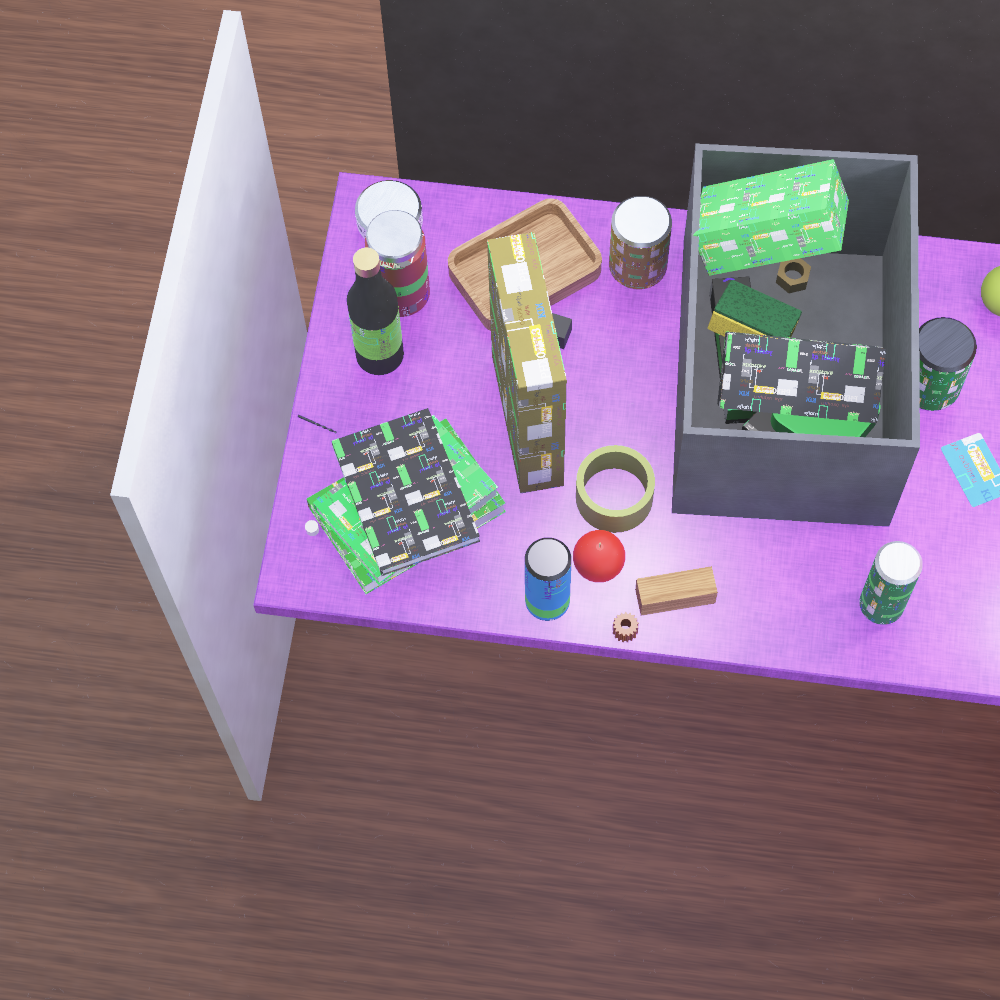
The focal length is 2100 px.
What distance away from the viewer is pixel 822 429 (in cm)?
246.8

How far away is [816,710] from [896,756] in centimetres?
14.2

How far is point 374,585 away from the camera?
2480mm

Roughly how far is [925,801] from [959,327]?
1.01 metres

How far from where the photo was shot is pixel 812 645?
2.45 meters

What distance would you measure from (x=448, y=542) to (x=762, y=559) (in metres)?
0.38

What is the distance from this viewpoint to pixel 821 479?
240.1 centimetres

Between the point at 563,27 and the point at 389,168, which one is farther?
the point at 389,168

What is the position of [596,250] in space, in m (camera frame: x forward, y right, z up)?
(2.637, 0.121, 0.313)

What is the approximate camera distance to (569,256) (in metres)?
2.66

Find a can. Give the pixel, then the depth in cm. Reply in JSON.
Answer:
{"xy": [640, 242], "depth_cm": 254.6}

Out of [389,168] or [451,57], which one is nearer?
[451,57]

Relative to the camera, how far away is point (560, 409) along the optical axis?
2.34 metres

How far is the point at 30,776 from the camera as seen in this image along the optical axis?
3.28 metres

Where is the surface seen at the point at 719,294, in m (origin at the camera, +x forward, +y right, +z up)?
(2.593, 0.271, 0.254)

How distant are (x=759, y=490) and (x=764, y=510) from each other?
5.7cm

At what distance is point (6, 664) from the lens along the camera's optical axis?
3.36 m

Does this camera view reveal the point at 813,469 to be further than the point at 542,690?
No

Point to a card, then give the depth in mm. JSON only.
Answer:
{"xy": [974, 468], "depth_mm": 2537}
